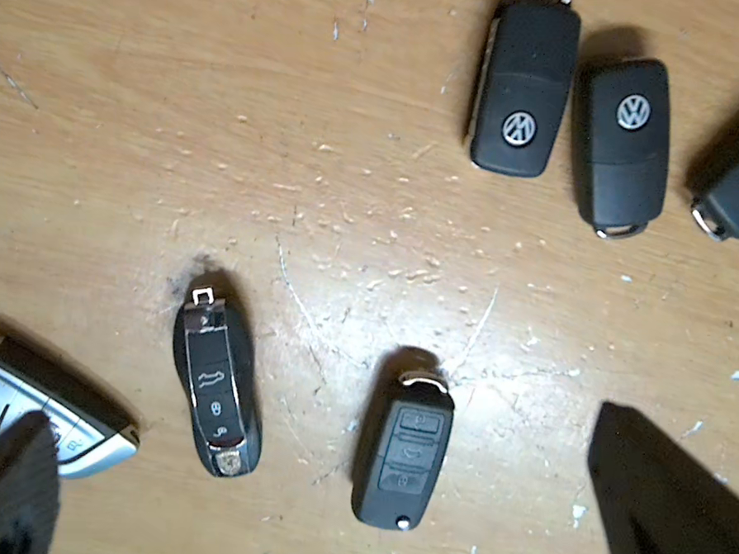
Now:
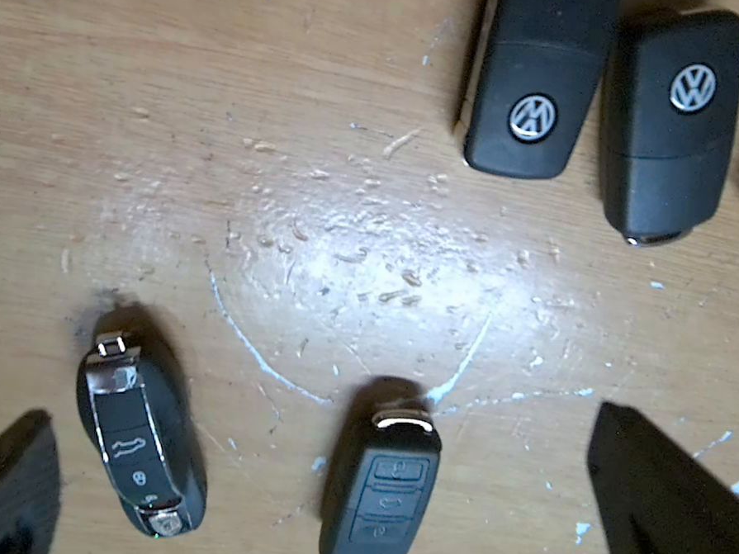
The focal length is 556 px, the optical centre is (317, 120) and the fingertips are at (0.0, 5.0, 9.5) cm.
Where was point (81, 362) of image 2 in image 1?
[177, 312]
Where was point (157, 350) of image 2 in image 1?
[236, 305]
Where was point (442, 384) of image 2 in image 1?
[455, 356]
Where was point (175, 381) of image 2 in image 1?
[246, 335]
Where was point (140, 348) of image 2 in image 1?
[225, 301]
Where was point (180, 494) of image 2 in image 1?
[244, 433]
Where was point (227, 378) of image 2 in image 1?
[284, 339]
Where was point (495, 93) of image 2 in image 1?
[492, 110]
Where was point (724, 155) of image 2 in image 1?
[663, 165]
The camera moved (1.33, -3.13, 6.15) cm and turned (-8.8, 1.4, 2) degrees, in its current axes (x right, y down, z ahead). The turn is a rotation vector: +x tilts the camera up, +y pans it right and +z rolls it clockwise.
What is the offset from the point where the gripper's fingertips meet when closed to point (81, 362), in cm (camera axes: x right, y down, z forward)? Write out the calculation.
Match in image 1: (177, 312)
Lens distortion: small
Without the rotation = (177, 312) rotated by (8.8, -1.4, -2) degrees = (174, 226)
Parallax in y = 226 - 362 = -136 px
Pixels from centre = 226 - 120 = 106 px
Depth = (focal length * move down - pixels from centre * move ahead) / parallax = (556 * (-3.13) - 106 * 6.15) / (-136) = (-1740.28 - 651.9) / (-136) = -2392.18 / (-136) = 17.6 cm
Right of the camera: about -7.5 cm
Down from the camera: about 7.2 cm
Offset = (right, down, depth) - fingertips = (-7.5, 7.2, 17.6) - (0.0, 5.0, 9.5) = (-7.5, 2.2, 8.1) cm
Would the fingertips close on that exact spot? no
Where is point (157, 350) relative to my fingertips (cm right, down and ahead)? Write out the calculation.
Match in image 1: (236, 305)
Lens distortion: small
Without the rotation = (236, 305) rotated by (8.8, -1.4, -2) degrees = (230, 217)
Parallax in y = 217 - 350 = -133 px
Pixels from centre = 217 - 120 = 97 px
Depth = (focal length * move down - pixels from centre * move ahead) / parallax = (556 * (-3.13) - 97 * 6.15) / (-133) = (-1740.28 - 596.55) / (-133) = -2336.83 / (-133) = 17.6 cm
Right of the camera: about -5.1 cm
Down from the camera: about 6.8 cm
Offset = (right, down, depth) - fingertips = (-5.1, 6.8, 17.6) - (0.0, 5.0, 9.5) = (-5.1, 1.8, 8.1) cm
Would the fingertips close on that exact spot? no
